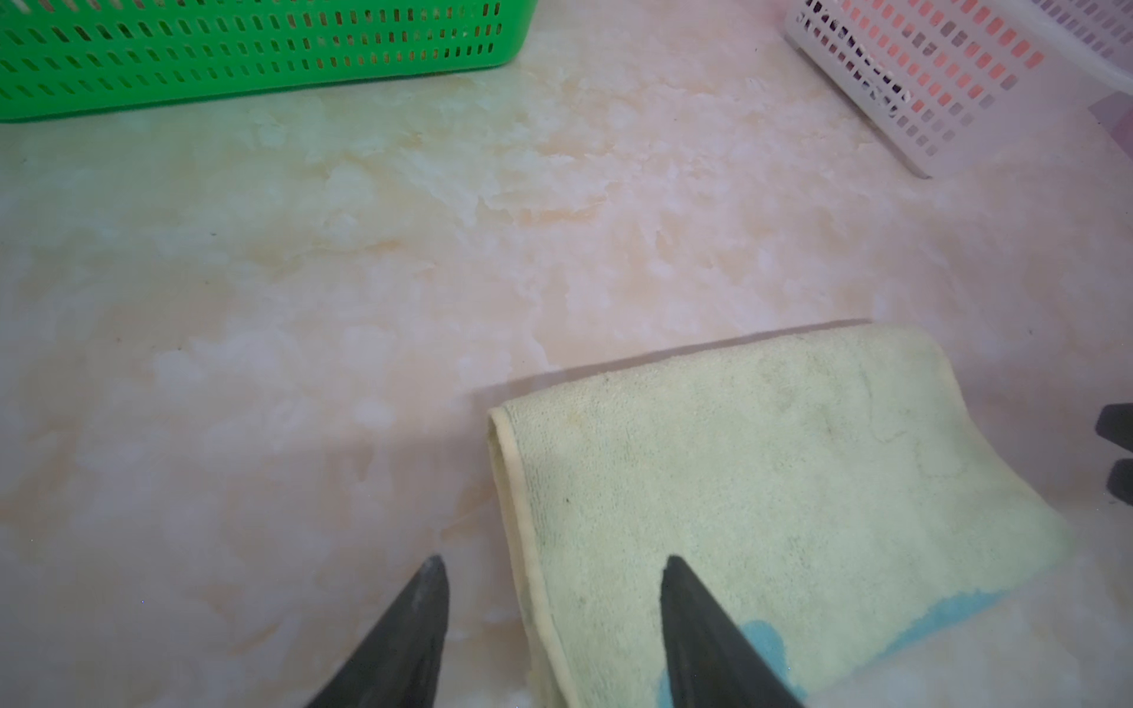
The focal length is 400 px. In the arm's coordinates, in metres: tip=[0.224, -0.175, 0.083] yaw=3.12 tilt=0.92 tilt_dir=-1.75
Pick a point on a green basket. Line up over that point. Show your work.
Green basket: at (88, 55)
Where the gripper would land: (516, 572)
Gap right in the picture ≈ -0.198 m
Gap up in the picture ≈ 0.194 m
Picture right, in the arm's axes = (cos(yaw), sin(yaw)) = (cos(3.12), sin(3.12)) = (-1.000, 0.022)
Picture up, in the arm's axes = (-sin(yaw), cos(yaw)) = (-0.022, -1.000)
Move = gap right · picture right + gap up · picture up = -0.198 · (-1.000, 0.022) + 0.194 · (-0.022, -1.000) = (0.194, -0.198) m
New position = tip + move = (0.224, -0.175) + (0.194, -0.198) = (0.418, -0.373) m
Distance to move = √(0.194² + (-0.198)²) = 0.277 m
Lined up before moving (within 0.02 m)? 0.277 ≥ 0.02, so no
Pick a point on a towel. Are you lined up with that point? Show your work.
Towel: at (796, 461)
Where the gripper would land: (516, 572)
Gap right in the picture ≈ 0.135 m
Gap up in the picture ≈ 0.042 m
Picture right, in the arm's axes = (cos(yaw), sin(yaw)) = (cos(3.12), sin(3.12)) = (-1.000, 0.022)
Picture up, in the arm's axes = (-sin(yaw), cos(yaw)) = (-0.022, -1.000)
Move = gap right · picture right + gap up · picture up = 0.135 · (-1.000, 0.022) + 0.042 · (-0.022, -1.000) = (-0.136, -0.039) m
New position = tip + move = (0.224, -0.175) + (-0.136, -0.039) = (0.088, -0.214) m
Distance to move = √((-0.136)² + (-0.039)²) = 0.141 m
Lined up (within 0.02 m)? 0.141 ≥ 0.02, so no
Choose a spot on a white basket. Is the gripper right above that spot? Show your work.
White basket: at (962, 75)
Where the gripper would land: (516, 572)
Gap right in the picture ≈ 0.294 m
Gap up in the picture ≈ 0.282 m
Picture right, in the arm's axes = (cos(yaw), sin(yaw)) = (cos(3.12), sin(3.12)) = (-1.000, 0.022)
Picture up, in the arm's axes = (-sin(yaw), cos(yaw)) = (-0.022, -1.000)
Move = gap right · picture right + gap up · picture up = 0.294 · (-1.000, 0.022) + 0.282 · (-0.022, -1.000) = (-0.300, -0.276) m
New position = tip + move = (0.224, -0.175) + (-0.300, -0.276) = (-0.076, -0.451) m
Distance to move = √((-0.300)² + (-0.276)²) = 0.408 m
Lined up (within 0.02 m)? 0.408 ≥ 0.02, so no
